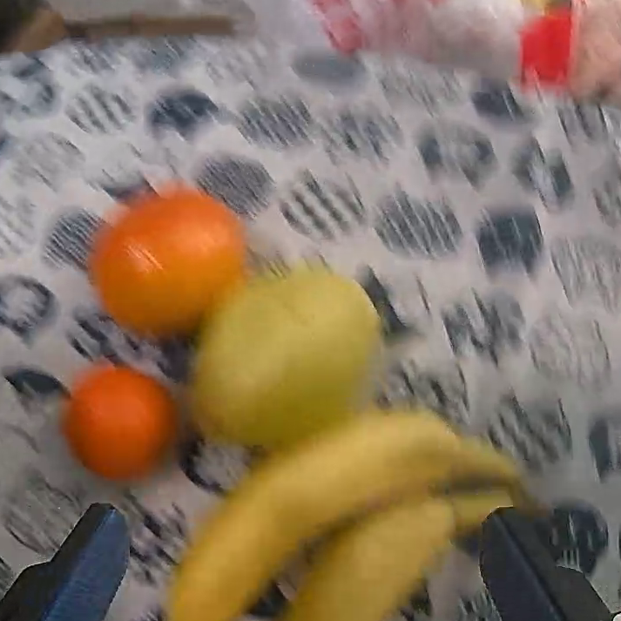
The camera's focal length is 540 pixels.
**Distance from the resting banana @ (366, 572) to the yellow-green fruit @ (283, 360)?**
8.3 centimetres

**How wide does the hand have to open to take the yellow-green fruit @ (283, 360)?**
6.6 centimetres

**Tell me how far into the scene the yellow-green fruit @ (283, 360) sits, measured from the camera.**
18.3 centimetres

**Need depth of the resting banana @ (366, 572) from the camera.**
18.7 centimetres

